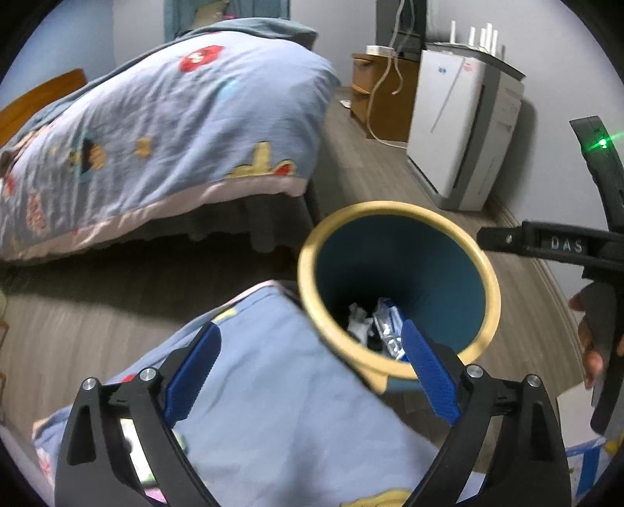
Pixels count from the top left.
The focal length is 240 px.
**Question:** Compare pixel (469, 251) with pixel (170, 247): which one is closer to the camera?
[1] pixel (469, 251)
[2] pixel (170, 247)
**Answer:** [1] pixel (469, 251)

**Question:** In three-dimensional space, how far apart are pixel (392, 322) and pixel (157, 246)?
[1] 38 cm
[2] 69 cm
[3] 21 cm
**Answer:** [2] 69 cm

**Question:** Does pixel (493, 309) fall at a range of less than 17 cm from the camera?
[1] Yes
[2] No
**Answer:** [2] No

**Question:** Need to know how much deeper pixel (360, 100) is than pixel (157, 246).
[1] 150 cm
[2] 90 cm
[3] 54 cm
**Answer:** [3] 54 cm

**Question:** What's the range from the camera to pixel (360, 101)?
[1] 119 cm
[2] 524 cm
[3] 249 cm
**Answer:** [1] 119 cm

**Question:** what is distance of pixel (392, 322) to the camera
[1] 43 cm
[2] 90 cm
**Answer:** [1] 43 cm

